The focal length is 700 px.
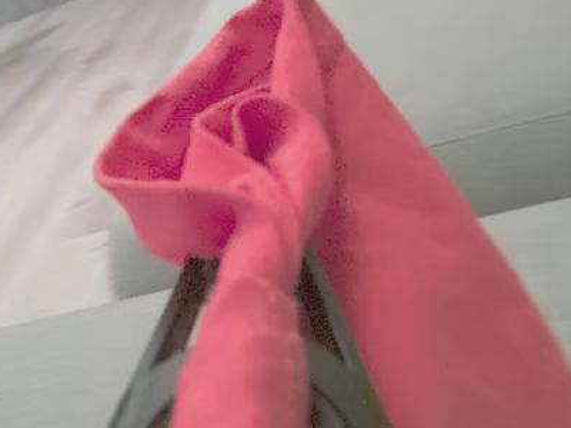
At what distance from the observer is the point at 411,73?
0.570m

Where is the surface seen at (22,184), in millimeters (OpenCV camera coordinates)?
(-631, -70, 1651)

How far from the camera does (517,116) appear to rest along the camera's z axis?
1.652ft

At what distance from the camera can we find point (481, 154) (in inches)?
19.91

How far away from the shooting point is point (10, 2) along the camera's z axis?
3704 mm

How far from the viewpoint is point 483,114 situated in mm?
513

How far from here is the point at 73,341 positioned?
1.257ft

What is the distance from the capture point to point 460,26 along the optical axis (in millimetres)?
607

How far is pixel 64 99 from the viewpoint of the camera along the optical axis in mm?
2132

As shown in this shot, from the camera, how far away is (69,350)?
1.230ft
